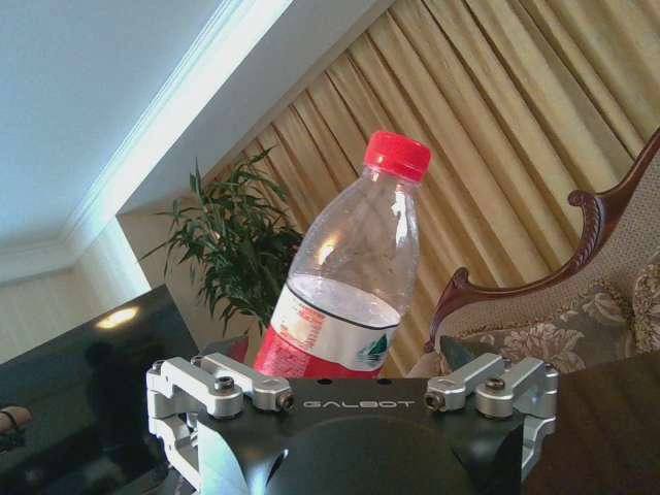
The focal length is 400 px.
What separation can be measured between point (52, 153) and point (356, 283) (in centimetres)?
260.0

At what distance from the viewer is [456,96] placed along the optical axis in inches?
86.81

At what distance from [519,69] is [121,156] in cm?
234.8

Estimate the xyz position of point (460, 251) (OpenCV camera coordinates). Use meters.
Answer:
(0.788, 0.005, 2.359)

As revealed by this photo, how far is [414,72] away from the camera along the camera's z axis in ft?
7.552

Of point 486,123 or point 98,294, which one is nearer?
point 486,123

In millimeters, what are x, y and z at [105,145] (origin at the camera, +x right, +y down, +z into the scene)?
(-1325, -629, 2414)

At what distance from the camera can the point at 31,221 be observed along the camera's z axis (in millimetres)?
2754

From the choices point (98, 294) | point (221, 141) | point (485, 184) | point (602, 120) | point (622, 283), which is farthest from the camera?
point (98, 294)

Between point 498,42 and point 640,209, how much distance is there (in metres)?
1.114

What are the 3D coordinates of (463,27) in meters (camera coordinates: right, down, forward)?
(0.726, -1.175, 2.108)

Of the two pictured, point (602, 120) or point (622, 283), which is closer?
point (622, 283)

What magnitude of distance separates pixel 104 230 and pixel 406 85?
228.2cm

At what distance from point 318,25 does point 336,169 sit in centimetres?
90.6

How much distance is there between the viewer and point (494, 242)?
2.258 meters

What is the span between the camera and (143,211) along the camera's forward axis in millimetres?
2943

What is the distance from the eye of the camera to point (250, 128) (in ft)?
8.834

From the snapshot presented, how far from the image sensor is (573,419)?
0.469 m

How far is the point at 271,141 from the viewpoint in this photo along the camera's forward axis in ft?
9.589

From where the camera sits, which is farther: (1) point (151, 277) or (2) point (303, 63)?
(1) point (151, 277)

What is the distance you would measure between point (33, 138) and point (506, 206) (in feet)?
8.202

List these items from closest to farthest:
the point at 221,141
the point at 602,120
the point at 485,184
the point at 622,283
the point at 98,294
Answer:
the point at 622,283 < the point at 602,120 < the point at 485,184 < the point at 221,141 < the point at 98,294

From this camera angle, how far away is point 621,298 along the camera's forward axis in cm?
139.0
